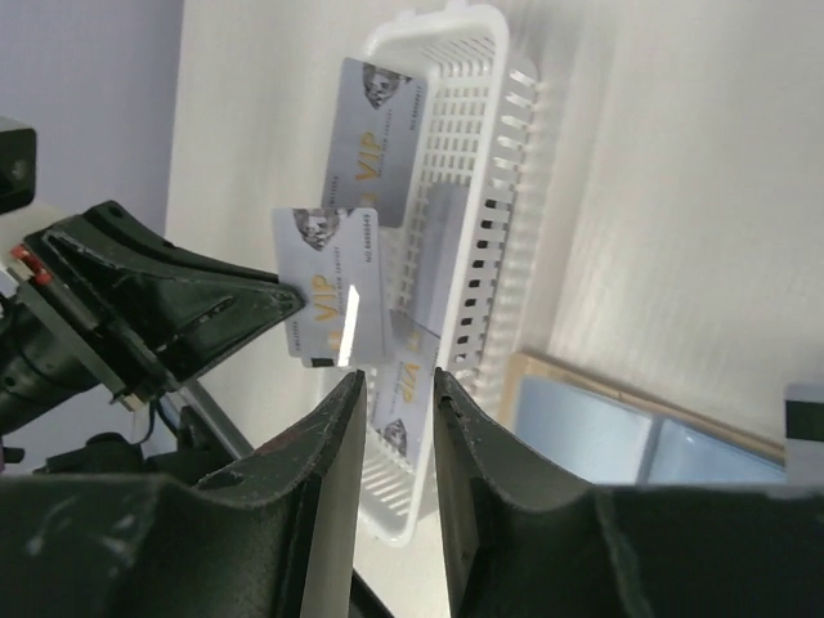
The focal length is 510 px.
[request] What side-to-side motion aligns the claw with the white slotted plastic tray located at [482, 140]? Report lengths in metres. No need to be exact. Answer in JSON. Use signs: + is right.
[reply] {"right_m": 0.03}
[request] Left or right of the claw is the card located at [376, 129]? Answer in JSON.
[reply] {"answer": "left"}
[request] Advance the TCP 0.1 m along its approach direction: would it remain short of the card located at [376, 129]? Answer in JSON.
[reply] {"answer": true}
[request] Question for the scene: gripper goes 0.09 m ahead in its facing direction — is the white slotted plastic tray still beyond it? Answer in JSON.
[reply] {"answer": true}
